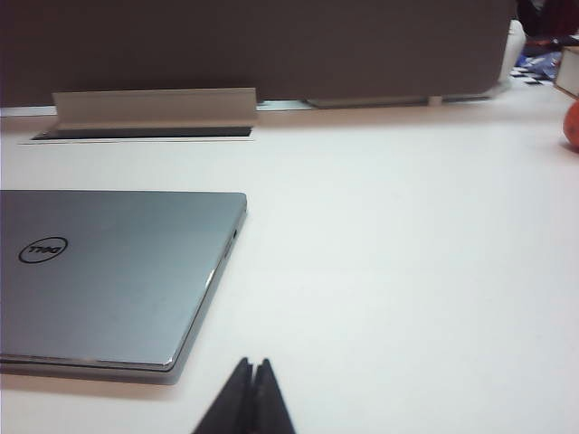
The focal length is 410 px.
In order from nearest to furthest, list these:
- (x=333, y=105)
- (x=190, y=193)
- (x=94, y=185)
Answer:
1. (x=190, y=193)
2. (x=94, y=185)
3. (x=333, y=105)

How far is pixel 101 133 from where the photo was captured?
711 mm

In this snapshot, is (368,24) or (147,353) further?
(368,24)

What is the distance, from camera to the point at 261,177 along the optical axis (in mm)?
528

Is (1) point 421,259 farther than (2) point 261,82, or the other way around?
(2) point 261,82

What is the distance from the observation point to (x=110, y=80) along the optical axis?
29.60 inches

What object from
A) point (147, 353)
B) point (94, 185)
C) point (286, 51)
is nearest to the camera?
point (147, 353)

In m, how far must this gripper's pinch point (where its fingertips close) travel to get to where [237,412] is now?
0.02

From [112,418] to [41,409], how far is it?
1.91 inches

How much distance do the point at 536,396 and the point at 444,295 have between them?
0.10 m

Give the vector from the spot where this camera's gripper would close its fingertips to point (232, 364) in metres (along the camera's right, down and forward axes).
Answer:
(-0.033, 0.063, 0.182)

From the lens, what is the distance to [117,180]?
1.771 feet

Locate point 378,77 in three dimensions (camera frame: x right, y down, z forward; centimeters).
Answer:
(14.7, -24.2, 72.1)

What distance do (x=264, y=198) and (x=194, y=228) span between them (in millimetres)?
111

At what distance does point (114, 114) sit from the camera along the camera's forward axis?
751mm

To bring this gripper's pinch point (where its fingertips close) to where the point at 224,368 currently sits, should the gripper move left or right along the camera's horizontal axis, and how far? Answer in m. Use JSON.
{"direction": "left", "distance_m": 0.038}

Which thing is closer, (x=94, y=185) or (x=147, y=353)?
(x=147, y=353)

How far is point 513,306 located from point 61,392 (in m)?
0.32

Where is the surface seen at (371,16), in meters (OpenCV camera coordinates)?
(0.124, -0.321, 0.667)

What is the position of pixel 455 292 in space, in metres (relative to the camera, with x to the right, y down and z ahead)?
(0.128, 0.061, 0.328)

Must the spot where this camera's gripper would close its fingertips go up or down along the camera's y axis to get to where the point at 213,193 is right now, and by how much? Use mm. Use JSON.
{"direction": "up", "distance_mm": 62}

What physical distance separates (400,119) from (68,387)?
602 millimetres

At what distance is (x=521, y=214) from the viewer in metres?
0.42

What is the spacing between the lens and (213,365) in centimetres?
27.8

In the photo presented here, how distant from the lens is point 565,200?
442mm

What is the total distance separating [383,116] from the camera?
2.342 feet

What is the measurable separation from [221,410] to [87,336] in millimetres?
240
